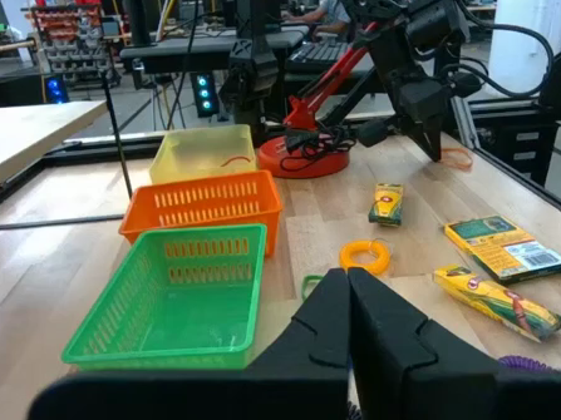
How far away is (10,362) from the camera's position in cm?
32.5

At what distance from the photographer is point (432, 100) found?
549mm

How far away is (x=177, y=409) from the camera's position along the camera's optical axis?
0.04 metres

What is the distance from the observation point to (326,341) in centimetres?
6.6

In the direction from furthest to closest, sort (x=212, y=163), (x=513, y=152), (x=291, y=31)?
1. (x=291, y=31)
2. (x=513, y=152)
3. (x=212, y=163)

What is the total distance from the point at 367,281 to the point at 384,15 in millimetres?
539

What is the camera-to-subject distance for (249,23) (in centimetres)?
65.4

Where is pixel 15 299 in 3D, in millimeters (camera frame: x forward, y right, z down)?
(399, -248, 84)

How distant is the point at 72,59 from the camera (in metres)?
4.97

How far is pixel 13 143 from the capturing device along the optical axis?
1.125ft

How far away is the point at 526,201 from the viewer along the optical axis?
0.47 metres

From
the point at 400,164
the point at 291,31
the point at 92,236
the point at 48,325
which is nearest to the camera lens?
the point at 48,325

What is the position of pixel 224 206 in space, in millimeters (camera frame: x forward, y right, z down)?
(485, -65, -4)

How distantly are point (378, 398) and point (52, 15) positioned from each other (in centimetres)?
583.6

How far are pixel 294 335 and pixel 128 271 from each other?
29.2 centimetres

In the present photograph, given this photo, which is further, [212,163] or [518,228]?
[212,163]

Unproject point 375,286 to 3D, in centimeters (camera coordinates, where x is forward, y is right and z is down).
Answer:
(9.1, 2.2, 1.7)

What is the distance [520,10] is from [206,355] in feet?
13.08

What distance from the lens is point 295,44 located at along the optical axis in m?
1.13

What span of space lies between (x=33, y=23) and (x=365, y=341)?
5.73m

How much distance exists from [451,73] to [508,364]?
21.02 inches

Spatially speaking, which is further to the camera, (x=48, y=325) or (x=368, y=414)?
(x=48, y=325)
